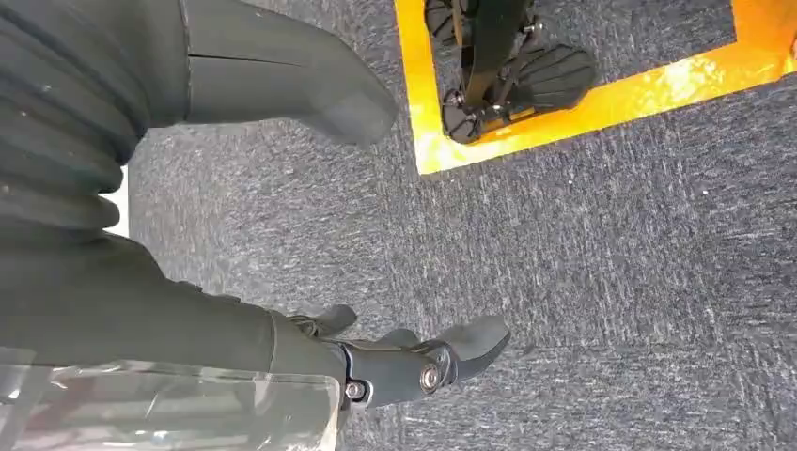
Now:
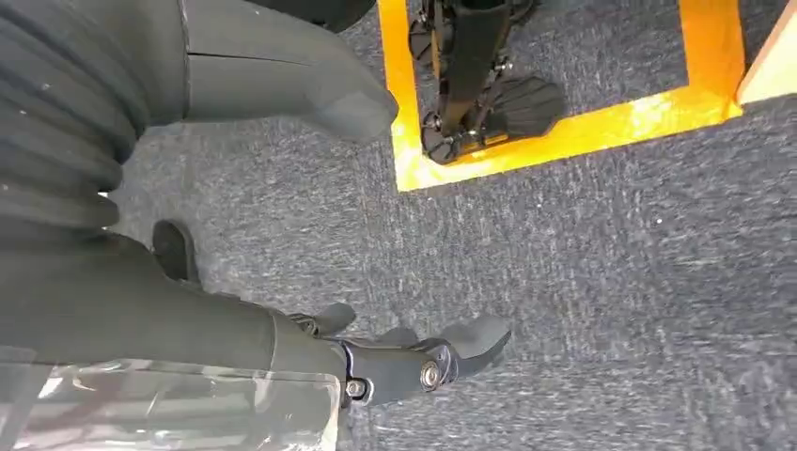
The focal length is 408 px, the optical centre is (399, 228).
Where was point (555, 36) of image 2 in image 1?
[583, 0]
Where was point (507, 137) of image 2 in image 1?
[533, 111]
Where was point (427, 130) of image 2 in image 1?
[447, 108]
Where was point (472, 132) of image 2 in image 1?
[496, 107]
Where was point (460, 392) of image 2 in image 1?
[491, 380]
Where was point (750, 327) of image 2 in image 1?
out of view
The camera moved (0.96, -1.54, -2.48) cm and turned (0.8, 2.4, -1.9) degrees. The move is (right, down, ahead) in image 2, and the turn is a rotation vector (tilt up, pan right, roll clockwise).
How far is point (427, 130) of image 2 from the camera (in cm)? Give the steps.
Match in image 1: (447, 108)
Lens distortion: small
Without the rotation = (447, 108) rotated by (-0.8, -2.4, 1.9) degrees = (433, 116)
Shift in y = 116 − 130 = -14 px
Pixels from centre = 116 − 228 = -112 px
Depth = (focal length × move down − pixels from centre × move ahead) / shift = (408 × (-1.54) − (-112) × (-2.48)) / (-14) = (-628.32 − 277.76) / (-14) = -906.08 / (-14) = 64.7 cm
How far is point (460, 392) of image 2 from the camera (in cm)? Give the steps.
Match in image 1: (491, 380)
Lens distortion: small
Without the rotation = (491, 380) rotated by (-0.8, -2.4, 1.9) degrees = (468, 388)
Shift in x = 468 − 460 = 8 px, too small to triangulate
Depth by eye ≈ 63.8 cm
